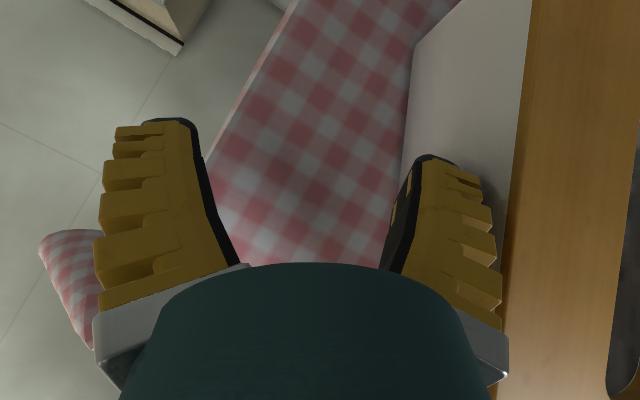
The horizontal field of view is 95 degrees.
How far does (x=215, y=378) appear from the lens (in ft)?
0.118

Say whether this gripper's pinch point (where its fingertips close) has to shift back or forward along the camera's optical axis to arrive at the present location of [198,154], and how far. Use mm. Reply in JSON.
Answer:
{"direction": "back", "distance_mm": 24}

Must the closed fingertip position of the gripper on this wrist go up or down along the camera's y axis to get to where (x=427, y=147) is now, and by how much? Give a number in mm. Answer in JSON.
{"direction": "up", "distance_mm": 21}

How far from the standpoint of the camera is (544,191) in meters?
0.101

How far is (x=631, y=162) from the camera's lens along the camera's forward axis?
108 millimetres

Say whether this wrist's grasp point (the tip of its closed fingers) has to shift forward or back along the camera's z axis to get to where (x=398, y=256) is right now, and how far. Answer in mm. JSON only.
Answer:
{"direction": "back", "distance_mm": 40}

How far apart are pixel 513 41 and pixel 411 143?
7.8 cm

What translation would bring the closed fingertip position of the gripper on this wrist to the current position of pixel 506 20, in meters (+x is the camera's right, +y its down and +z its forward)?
(0.076, -0.060, -0.006)

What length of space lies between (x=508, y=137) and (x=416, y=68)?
0.098 metres

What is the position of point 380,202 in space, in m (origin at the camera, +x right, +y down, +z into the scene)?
(0.040, 0.002, 0.194)

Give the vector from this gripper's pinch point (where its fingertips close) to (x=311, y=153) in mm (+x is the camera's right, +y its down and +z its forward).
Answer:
(0, -21, 64)

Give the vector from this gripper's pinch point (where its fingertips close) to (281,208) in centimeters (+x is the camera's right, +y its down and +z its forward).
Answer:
(-1.8, 1.3, 6.2)

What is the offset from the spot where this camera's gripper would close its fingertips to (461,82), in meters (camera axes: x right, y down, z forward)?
(0.071, -0.046, 0.018)

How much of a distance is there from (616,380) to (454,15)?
0.220 meters

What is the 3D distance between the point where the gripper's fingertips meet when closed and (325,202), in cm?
6.9

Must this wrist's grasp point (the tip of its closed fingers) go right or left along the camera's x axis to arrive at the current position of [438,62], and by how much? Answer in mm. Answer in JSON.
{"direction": "right", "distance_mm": 69}

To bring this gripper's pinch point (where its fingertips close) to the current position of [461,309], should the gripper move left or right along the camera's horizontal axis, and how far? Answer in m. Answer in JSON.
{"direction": "right", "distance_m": 0.037}

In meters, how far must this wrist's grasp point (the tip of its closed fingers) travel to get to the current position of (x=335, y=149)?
0.073

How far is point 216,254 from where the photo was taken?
6.6 centimetres

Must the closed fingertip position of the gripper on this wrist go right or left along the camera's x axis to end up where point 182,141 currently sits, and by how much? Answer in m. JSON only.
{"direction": "left", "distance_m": 0.039}
